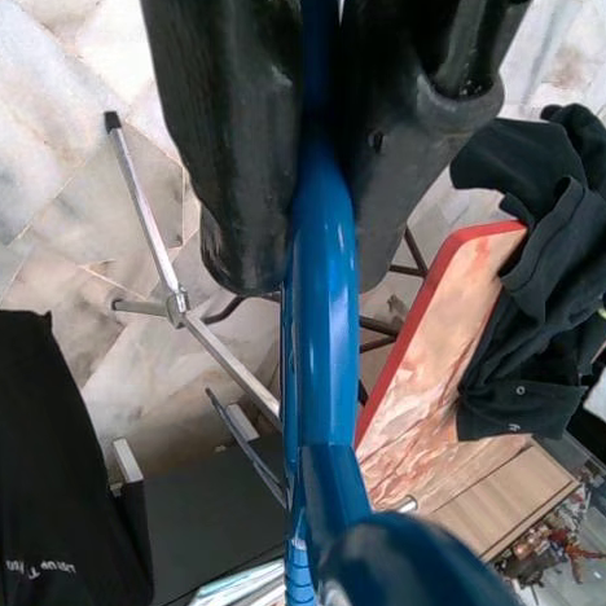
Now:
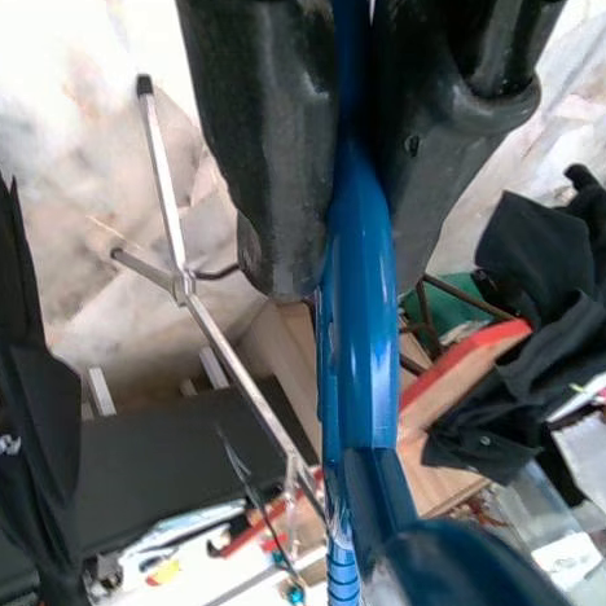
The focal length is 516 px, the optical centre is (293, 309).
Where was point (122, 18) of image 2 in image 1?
[78, 56]
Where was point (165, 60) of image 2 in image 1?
[129, 95]
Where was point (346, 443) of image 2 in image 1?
on the gripper
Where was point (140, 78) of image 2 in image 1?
[107, 114]
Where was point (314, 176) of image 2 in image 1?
on the gripper
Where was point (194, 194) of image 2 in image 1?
[184, 232]
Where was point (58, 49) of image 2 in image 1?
[23, 95]
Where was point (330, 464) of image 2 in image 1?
on the gripper
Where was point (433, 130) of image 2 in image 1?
on the gripper
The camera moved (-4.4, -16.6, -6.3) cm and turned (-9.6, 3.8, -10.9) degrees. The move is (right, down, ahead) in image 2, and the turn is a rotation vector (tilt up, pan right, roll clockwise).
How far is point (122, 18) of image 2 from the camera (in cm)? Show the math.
Same point in image 1: (78, 56)
Lens distortion: small
Without the rotation = (78, 56) rotated by (9.6, -3.8, 10.9) degrees = (78, -119)
Disparity in y = -119 - 18 = -137 px
Pixels from centre = -119 - 309 = -428 px
Depth = (focal length * move down - pixels from centre * move ahead) / disparity = (516 * (-16.6) - (-428) * (-6.3)) / (-137) = (-8565.6 - 2696.4) / (-137) = -11262 / (-137) = 82.2 cm
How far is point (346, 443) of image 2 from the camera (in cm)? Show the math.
Same point in image 1: it moves with the camera, so can't triangulate
Depth ≈ 7.2 cm
